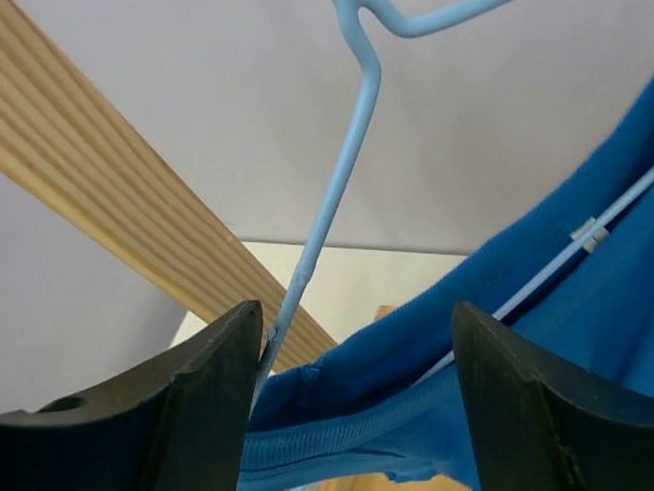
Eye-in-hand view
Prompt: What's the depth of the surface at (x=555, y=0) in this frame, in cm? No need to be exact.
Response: 33 centimetres or so.

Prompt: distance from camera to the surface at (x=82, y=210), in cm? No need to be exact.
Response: It's 20 centimetres away.

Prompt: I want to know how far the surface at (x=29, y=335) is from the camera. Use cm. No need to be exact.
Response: That's 58 centimetres.

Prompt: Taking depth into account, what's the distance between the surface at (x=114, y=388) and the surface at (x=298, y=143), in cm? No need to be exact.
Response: Straight line: 48 centimetres.

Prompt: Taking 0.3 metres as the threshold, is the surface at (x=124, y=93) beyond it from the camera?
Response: Yes

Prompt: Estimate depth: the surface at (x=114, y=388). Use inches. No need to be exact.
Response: It's roughly 3 inches from the lens.

